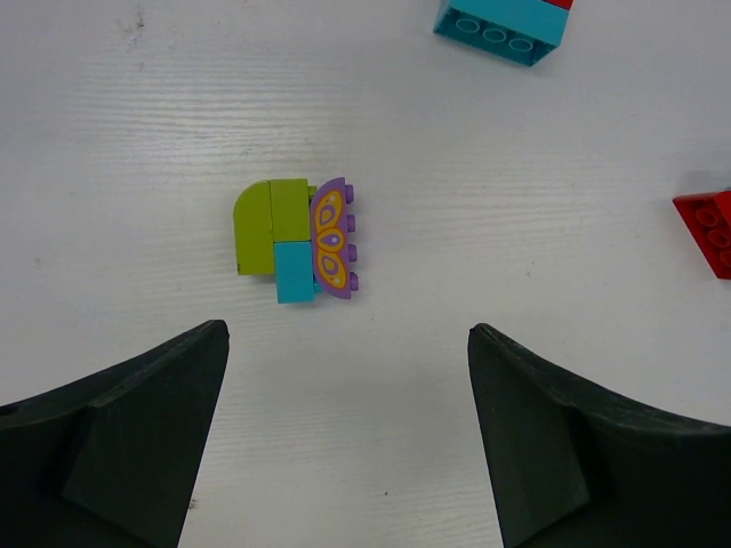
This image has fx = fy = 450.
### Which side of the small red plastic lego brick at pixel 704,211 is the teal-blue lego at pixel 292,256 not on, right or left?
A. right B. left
A.

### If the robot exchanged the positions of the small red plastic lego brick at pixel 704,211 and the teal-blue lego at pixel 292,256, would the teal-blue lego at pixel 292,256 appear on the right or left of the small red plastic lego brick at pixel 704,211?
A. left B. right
B.

